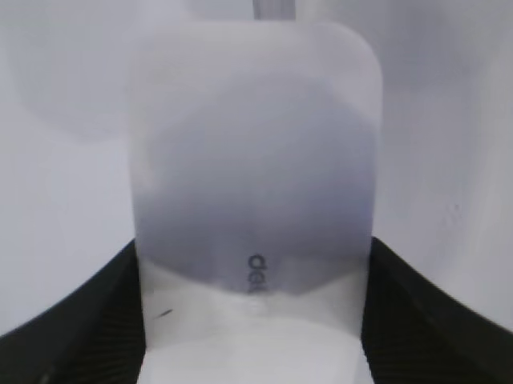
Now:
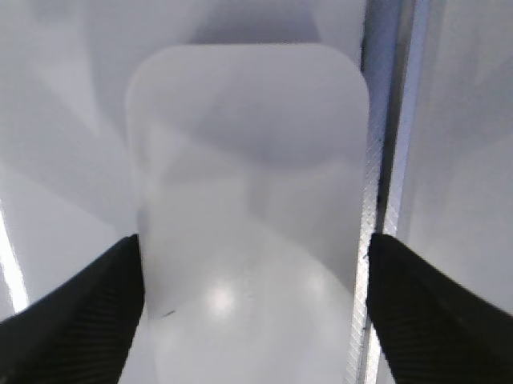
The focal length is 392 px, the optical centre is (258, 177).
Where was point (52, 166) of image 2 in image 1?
[101, 225]
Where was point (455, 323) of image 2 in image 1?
on the gripper
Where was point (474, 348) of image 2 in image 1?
on the gripper
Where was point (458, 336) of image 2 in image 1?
on the gripper
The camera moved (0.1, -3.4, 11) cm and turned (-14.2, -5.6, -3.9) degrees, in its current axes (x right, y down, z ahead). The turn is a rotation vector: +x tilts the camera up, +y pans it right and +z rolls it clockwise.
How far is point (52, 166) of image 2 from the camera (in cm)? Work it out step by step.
Match in image 1: (101, 225)
Lens distortion: small
With the camera's turn undone = (101, 225) rotated by (14.2, 5.6, 3.9) degrees = (144, 118)
Parallax in x = 144 − 52 = 92 px
Pixels from centre = 144 − 258 = -114 px
Depth = (focal length × move right − pixels from centre × move ahead) / parallax = (392 × 0.1 − (-114) × 11) / 92 = (39.2 − (-1254)) / 92 = 1293.2 / 92 = 14.1 cm
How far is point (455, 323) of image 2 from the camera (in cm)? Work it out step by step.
Match in image 1: it moves with the camera, so can't triangulate
Depth ≈ 7.5 cm
